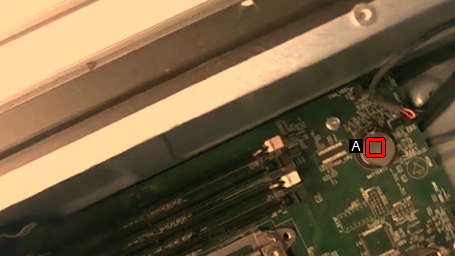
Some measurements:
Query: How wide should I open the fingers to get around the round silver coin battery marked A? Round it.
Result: around 2 centimetres
